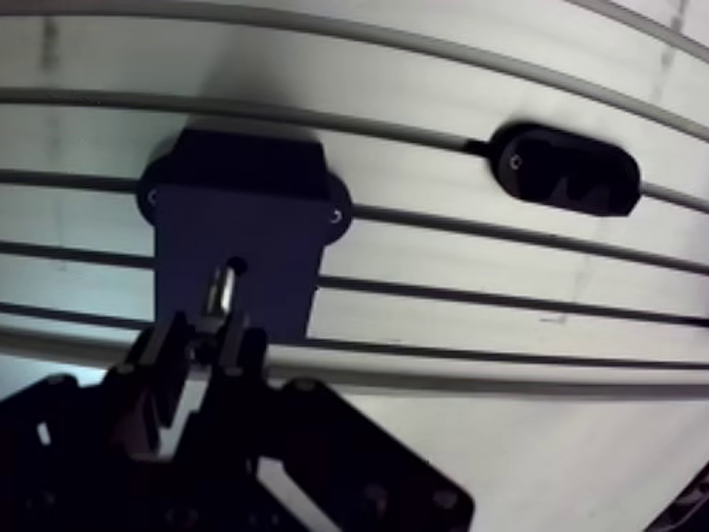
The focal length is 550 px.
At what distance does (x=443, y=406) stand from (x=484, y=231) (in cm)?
14.1

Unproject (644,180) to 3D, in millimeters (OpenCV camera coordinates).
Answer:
(192, -57, 318)

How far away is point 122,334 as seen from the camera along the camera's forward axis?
1.105 ft

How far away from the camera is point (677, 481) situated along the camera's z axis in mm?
535

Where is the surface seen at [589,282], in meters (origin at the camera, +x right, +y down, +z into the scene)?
(0.167, 0.011, 0.359)

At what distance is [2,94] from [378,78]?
8.16 inches

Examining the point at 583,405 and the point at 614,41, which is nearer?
the point at 614,41

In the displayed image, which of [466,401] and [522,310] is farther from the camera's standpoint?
[466,401]

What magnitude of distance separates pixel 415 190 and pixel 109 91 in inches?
6.91

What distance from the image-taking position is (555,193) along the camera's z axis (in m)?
0.276

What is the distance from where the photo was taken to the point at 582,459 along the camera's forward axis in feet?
1.526

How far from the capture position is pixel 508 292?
35.4cm

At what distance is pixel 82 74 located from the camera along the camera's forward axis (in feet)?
0.793

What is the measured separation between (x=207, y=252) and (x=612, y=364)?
13.69 inches

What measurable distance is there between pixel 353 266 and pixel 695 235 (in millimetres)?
261

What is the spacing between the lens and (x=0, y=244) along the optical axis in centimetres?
29.2

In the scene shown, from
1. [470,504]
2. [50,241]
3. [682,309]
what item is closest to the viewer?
[470,504]

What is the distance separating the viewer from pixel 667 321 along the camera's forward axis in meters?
0.398

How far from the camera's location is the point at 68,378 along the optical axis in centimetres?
12.2

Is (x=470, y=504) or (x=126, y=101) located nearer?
(x=470, y=504)

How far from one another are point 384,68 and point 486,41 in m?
0.056

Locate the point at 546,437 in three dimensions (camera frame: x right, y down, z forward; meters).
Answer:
(0.170, 0.147, 0.435)

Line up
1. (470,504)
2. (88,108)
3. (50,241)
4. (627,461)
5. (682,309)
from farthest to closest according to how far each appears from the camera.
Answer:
(627,461) → (682,309) → (50,241) → (88,108) → (470,504)
